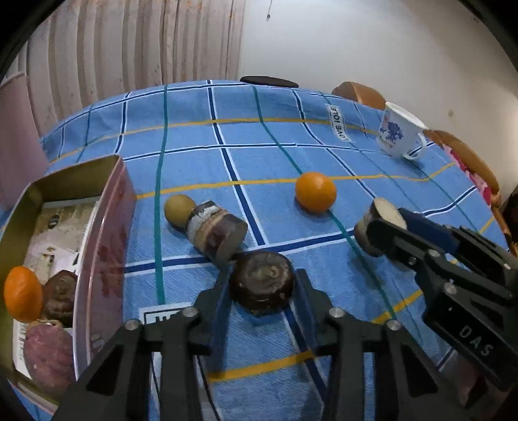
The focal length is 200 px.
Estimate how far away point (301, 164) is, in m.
0.23
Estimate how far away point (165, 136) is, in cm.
24.5
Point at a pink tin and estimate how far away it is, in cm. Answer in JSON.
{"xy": [103, 245], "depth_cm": 9.3}
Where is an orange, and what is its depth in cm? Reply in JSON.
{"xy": [316, 191], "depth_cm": 16.3}
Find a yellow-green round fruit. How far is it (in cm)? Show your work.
Position in the image: (179, 209)
Edge pixels: (171, 225), (184, 194)
Span in the image = sqrt((184 - 171)**2 + (225 - 194)**2) = 34 px
Physical span ~ 2.5 cm
Distance from the camera = focal length * physical span / span in the image = 200 * 2.5 / 34 = 14.7 cm
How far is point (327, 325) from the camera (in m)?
0.07
